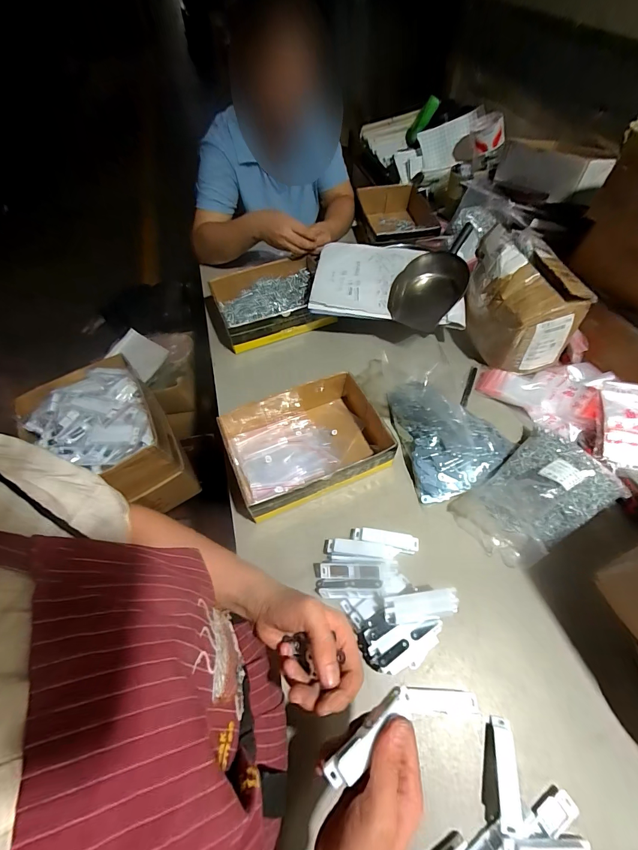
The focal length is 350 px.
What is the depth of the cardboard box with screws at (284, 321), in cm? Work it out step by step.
Edges: (205, 302), (314, 268)
Actual size ≈ 25.7 cm
Apparent size = √((314 − 205)² + (302 − 268)²) = 114 px
Depth = focal length × actual size ÷ apparent size = 350 × 25.7 ÷ 114 = 78.9 cm
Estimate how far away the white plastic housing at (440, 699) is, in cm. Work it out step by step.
Edges: (406, 701), (477, 701)
Actual size ≈ 8.6 cm
Apparent size = 477 − 406 = 71 px
Depth = focal length × actual size ÷ apparent size = 350 × 8.6 ÷ 71 = 42.4 cm
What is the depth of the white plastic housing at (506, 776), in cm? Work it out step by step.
Edges: (501, 718), (512, 836)
Actual size ≈ 13.1 cm
Apparent size = √((512 − 501)² + (836 − 718)²) = 119 px
Depth = focal length × actual size ÷ apparent size = 350 × 13.1 ÷ 119 = 38.5 cm
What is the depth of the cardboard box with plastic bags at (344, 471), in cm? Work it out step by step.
Edges: (229, 490), (385, 424)
Actual size ≈ 29.0 cm
Apparent size = √((385 − 229)² + (490 − 424)²) = 169 px
Depth = focal length × actual size ÷ apparent size = 350 × 29.0 ÷ 169 = 60.1 cm
